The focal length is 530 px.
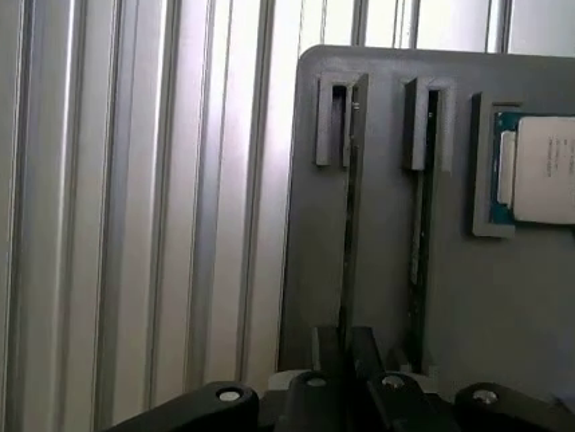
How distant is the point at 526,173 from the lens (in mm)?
205

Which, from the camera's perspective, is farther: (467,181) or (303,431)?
(467,181)

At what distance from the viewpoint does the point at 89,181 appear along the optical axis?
0.229m

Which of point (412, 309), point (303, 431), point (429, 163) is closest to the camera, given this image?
point (303, 431)

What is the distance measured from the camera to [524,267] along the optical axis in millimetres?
222

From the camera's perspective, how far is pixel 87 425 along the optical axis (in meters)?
0.238

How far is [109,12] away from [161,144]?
0.061 metres

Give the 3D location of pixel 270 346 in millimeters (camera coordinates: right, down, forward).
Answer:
(-7, 57, 234)

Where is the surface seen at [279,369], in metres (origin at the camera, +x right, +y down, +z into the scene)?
(-0.003, 0.066, 0.232)

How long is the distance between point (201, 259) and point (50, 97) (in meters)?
0.096

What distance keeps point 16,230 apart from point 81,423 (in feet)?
0.294

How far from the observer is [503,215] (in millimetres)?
210

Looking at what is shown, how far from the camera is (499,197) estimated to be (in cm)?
20.8

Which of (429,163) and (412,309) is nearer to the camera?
(429,163)

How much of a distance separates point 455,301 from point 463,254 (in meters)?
0.020

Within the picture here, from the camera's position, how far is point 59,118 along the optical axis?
227 mm

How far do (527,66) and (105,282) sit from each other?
20.2 cm

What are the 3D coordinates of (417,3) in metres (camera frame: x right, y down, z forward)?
(0.056, -0.091, 0.220)

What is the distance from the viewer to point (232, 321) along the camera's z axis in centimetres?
23.3

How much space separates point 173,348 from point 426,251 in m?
0.116

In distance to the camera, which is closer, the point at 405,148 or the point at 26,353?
the point at 405,148

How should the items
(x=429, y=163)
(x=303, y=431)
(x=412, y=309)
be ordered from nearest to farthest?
(x=303, y=431)
(x=429, y=163)
(x=412, y=309)

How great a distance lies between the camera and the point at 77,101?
227 millimetres
